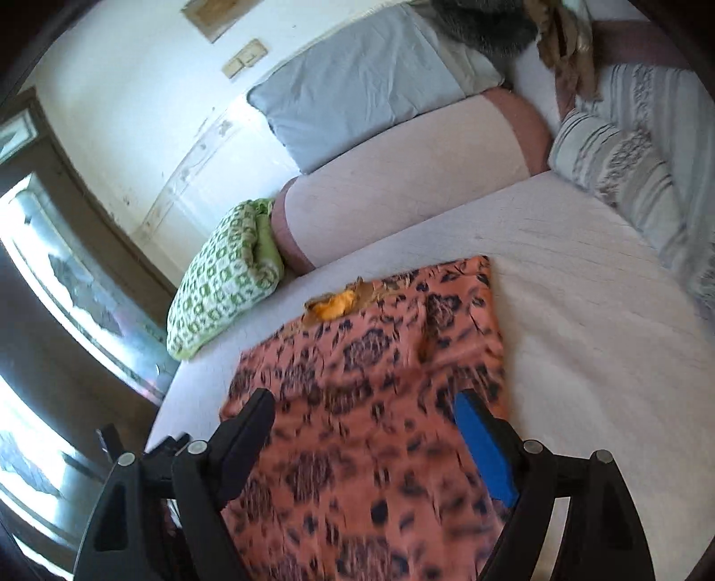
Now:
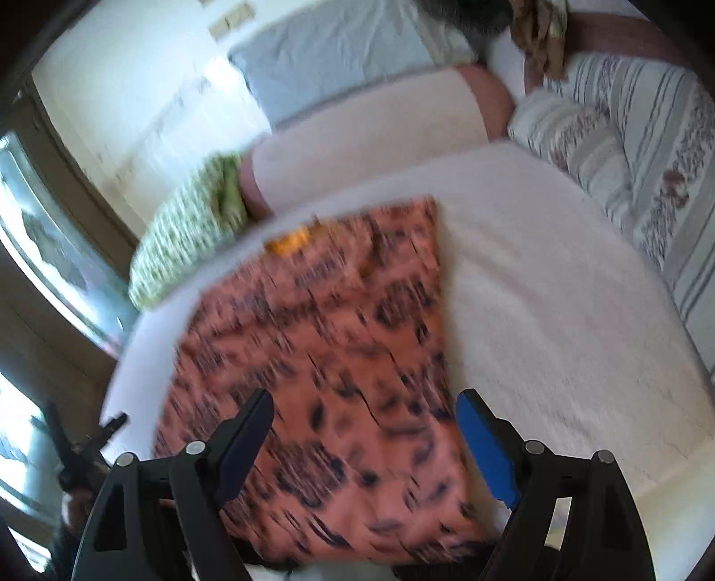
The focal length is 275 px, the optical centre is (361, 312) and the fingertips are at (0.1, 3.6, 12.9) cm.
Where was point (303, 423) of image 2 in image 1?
[364, 518]
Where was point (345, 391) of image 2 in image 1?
[408, 490]
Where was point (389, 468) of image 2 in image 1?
[452, 563]
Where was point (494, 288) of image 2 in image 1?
[560, 368]
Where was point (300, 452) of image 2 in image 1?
[362, 545]
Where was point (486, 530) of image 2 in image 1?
out of view
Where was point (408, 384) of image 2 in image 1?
[474, 484]
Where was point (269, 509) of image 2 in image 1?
out of view
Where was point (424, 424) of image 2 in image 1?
[489, 524]
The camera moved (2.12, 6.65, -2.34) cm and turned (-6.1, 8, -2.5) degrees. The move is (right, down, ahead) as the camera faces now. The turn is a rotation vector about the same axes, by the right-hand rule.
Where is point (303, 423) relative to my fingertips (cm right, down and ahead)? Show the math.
Same point in image 1: (364, 518)
Lens distortion: too large to triangulate
Depth: about 25.8 cm
Right of the camera: about -5.9 cm
Down from the camera: about 11.2 cm
Offset = (right, down, depth) - fingertips = (-5.9, 11.2, 25.8) - (0.1, 3.6, 12.9) = (-6.0, 7.6, 12.9) cm
Between the fingers? no
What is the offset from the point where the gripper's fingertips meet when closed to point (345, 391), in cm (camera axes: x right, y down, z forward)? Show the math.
Same point in image 1: (408, 490)
Lens distortion: too large to triangulate
Depth: about 26.2 cm
Right of the camera: about -1.6 cm
Down from the camera: about 7.8 cm
Offset = (right, down, depth) - fingertips = (-1.6, 7.8, 26.2) - (0.1, 3.6, 12.9) = (-1.7, 4.2, 13.3) cm
Between the fingers? no
